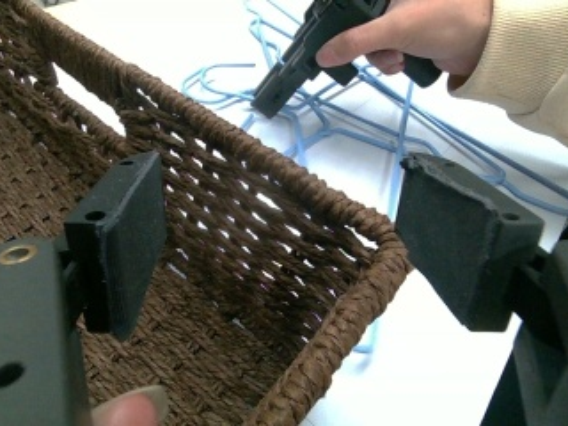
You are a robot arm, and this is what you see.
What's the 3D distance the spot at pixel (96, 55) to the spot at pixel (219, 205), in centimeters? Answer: Straight line: 10 cm.
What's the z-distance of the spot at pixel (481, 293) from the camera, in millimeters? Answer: Depth: 83 mm.
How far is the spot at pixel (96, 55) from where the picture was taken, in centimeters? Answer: The camera is 18 cm from the spot at pixel (96, 55).
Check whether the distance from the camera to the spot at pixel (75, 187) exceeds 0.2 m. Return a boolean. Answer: True
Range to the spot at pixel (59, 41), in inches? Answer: The spot at pixel (59, 41) sits about 8 in away.
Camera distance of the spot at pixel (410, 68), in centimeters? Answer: The camera is 31 cm from the spot at pixel (410, 68).
